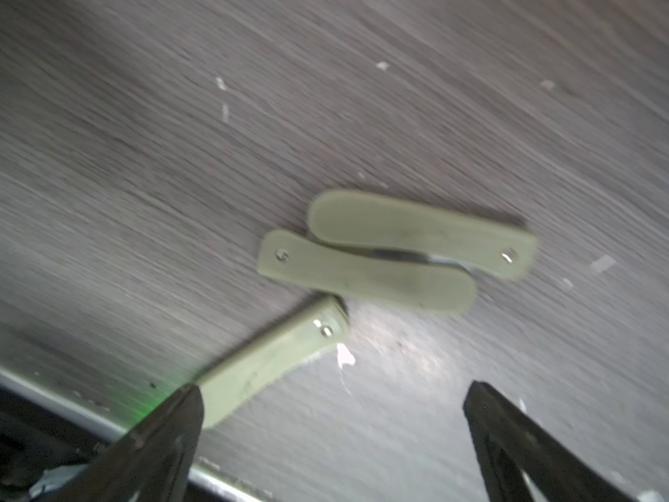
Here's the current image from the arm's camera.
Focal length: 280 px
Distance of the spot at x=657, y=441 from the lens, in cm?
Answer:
15
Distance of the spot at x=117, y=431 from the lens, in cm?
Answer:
16
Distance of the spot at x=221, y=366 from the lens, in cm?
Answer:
14
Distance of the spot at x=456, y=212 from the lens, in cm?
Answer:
12
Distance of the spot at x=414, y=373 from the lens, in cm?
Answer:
14
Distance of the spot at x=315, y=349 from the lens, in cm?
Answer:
13
